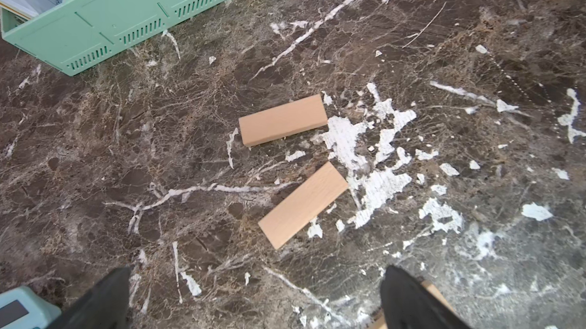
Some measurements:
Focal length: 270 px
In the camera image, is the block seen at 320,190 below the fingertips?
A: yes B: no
B
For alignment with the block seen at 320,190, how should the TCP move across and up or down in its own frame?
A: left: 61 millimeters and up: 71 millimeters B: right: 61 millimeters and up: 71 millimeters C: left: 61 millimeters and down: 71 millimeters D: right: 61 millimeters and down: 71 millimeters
D
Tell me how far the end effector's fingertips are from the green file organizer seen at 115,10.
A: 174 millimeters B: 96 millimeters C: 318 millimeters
C
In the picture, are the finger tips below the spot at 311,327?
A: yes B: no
B
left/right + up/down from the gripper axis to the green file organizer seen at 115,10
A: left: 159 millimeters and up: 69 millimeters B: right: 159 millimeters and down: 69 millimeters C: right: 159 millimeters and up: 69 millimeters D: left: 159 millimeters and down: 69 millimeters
A
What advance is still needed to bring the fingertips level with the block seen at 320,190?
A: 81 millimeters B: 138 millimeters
B
